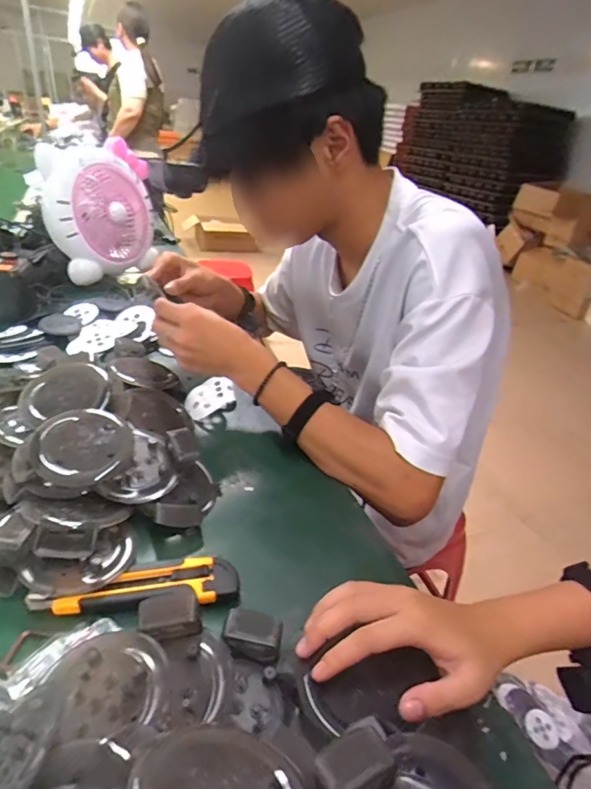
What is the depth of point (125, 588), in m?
0.366
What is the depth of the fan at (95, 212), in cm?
97.0
